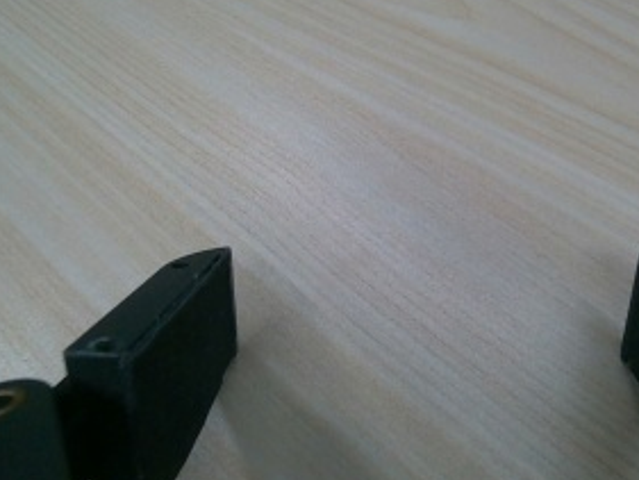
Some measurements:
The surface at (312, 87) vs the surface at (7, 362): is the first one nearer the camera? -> No
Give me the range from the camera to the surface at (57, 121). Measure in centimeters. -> 14.3
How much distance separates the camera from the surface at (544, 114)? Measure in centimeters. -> 12.8
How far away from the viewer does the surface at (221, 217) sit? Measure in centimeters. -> 12.3
